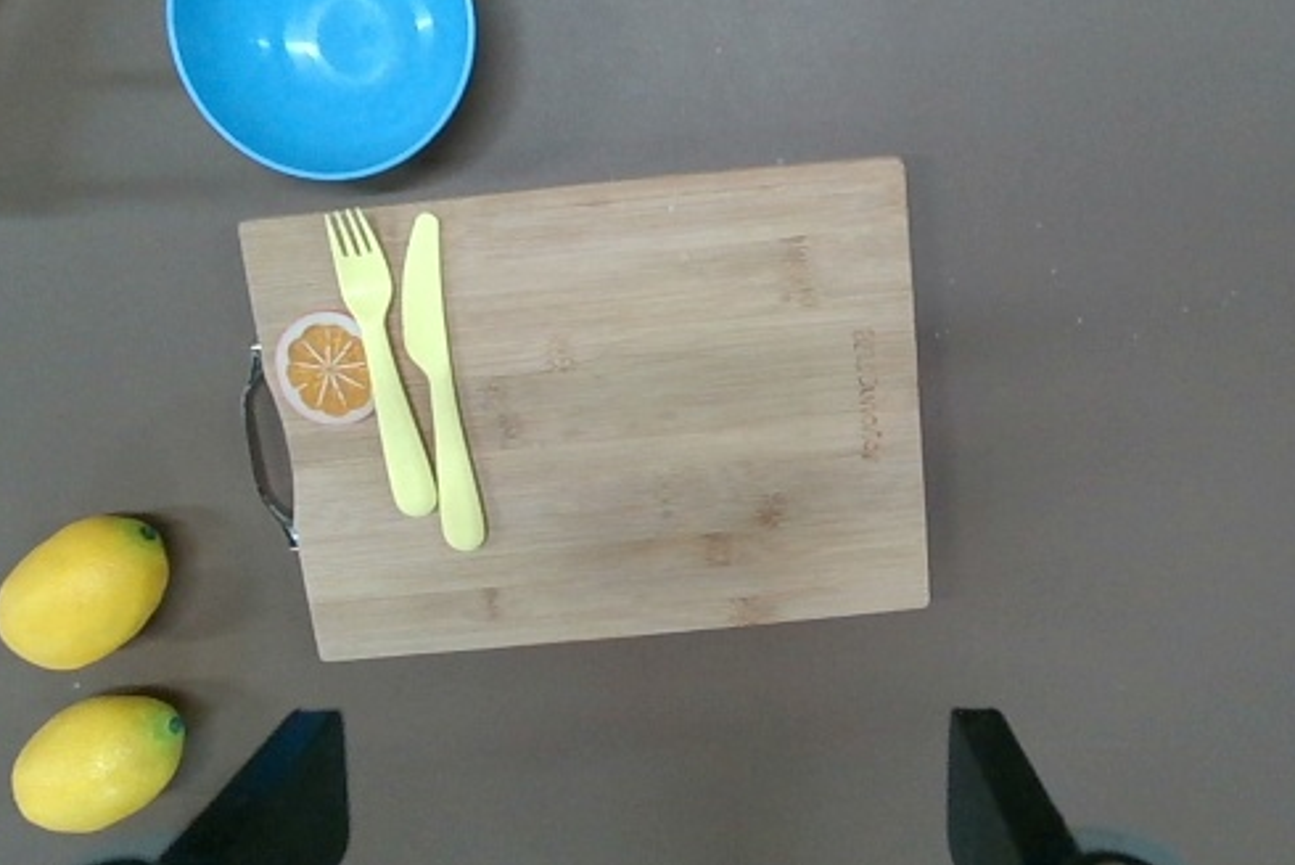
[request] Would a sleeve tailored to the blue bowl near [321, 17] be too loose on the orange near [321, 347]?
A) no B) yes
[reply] B) yes
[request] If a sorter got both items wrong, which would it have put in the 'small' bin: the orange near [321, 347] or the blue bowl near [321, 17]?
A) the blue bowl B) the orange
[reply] A) the blue bowl
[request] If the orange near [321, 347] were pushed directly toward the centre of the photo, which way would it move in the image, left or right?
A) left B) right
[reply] B) right
